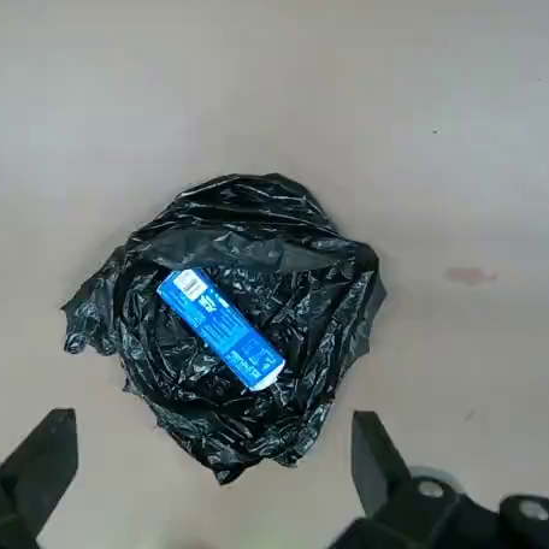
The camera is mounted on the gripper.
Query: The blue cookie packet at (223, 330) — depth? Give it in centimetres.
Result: I'd say 57.2 centimetres.
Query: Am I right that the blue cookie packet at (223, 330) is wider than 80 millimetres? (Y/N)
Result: N.
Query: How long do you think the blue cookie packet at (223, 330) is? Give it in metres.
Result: Around 0.189 metres long.
